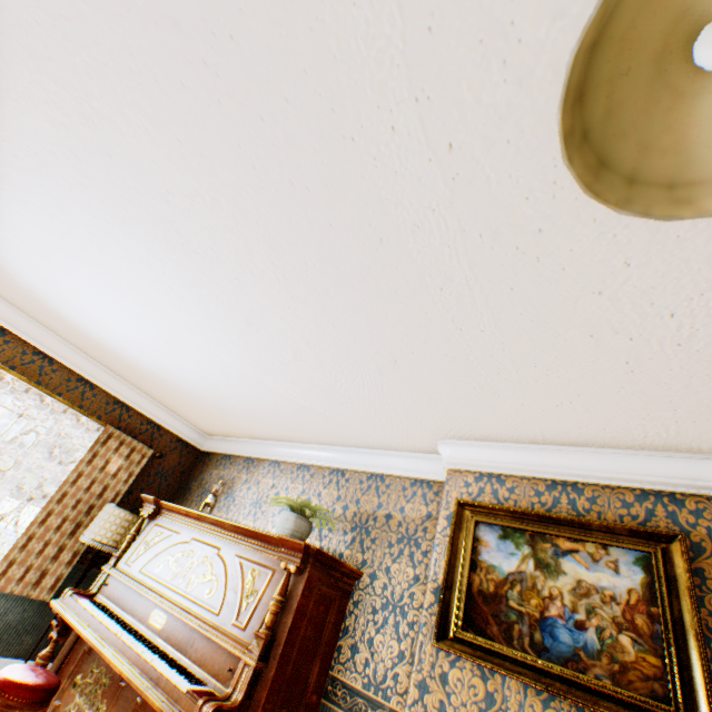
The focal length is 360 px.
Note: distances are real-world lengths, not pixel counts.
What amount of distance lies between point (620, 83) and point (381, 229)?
1.12 meters

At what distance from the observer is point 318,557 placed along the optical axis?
2.80 metres

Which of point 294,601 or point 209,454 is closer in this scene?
point 294,601

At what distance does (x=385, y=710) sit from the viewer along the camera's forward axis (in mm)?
2604

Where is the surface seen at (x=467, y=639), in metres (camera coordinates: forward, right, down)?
(2.33, 0.73, 1.85)

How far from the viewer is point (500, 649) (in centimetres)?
222

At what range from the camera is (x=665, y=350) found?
69.0 inches

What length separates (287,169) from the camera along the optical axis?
1.63m

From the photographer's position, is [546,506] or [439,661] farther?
[546,506]

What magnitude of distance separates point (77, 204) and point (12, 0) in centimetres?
106

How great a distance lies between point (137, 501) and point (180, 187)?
480 centimetres

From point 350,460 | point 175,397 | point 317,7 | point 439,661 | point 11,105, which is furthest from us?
point 175,397

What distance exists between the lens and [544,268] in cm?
161

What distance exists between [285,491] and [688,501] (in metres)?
3.77

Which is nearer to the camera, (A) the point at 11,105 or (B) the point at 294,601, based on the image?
(A) the point at 11,105

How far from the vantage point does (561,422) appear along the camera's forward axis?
8.16 ft

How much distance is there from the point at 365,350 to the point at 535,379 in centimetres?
112

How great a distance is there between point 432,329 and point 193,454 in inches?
198

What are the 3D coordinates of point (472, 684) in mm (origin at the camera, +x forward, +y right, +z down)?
(2213, 723, 2043)

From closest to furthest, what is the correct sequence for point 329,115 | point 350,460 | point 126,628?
1. point 329,115
2. point 126,628
3. point 350,460

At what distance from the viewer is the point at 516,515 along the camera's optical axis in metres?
2.65

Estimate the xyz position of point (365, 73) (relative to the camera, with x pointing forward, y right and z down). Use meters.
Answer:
(1.25, 0.03, -0.99)

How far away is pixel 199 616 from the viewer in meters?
2.85
